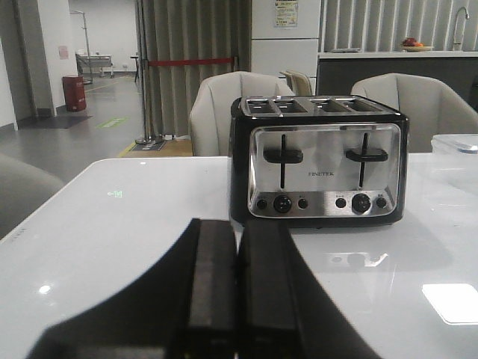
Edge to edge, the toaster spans 252 mm.
